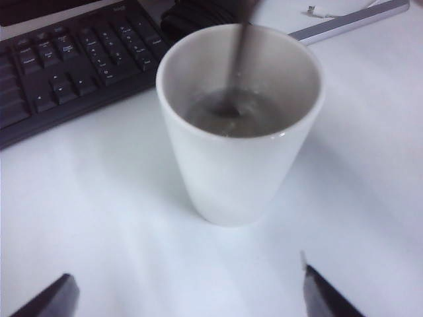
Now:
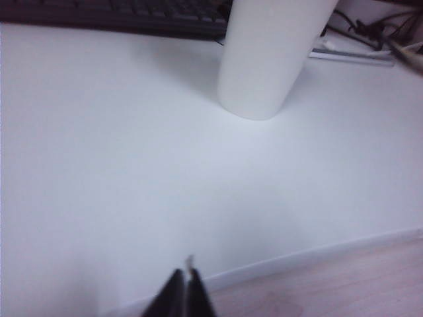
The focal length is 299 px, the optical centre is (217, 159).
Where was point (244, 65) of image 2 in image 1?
[209, 201]
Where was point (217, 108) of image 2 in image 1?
[194, 227]
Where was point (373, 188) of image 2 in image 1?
[408, 295]
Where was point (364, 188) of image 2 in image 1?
[397, 300]
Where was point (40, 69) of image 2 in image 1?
out of view
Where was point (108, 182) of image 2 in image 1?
out of view
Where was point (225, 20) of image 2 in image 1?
hidden
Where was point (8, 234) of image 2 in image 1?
out of view
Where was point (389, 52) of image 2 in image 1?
out of view
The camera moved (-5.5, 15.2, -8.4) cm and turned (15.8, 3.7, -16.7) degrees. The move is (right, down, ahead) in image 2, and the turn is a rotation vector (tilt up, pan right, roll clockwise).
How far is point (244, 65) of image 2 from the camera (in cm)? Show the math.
In image 1: (209, 201)
Lens distortion: small
With the camera's turn undone = (209, 201) rotated by (-15.8, -3.7, 16.7) degrees = (163, 283)
Parallax in y = 283 − 65 = 218 px
Pixels from centre = 283 − 159 = 124 px
Depth = (focal length × move down − pixels from centre × move ahead) ÷ parallax = (299 × 15.2 − 124 × (-8.4)) ÷ 218 = (4544.8 − (-1041.6)) ÷ 218 = 5586.4 ÷ 218 = 25.6 cm
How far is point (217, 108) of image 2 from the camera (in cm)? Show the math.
In image 1: (194, 227)
Lens distortion: small
With the camera's turn undone = (194, 227) rotated by (-15.8, -3.7, 16.7) degrees = (137, 308)
Parallax in y = 308 − 108 = 200 px
Pixels from centre = 308 − 159 = 149 px
Depth = (focal length × move down − pixels from centre × move ahead) ÷ parallax = (299 × 15.2 − 149 × (-8.4)) ÷ 200 = (4544.8 − (-1251.6)) ÷ 200 = 5796.4 ÷ 200 = 29.0 cm
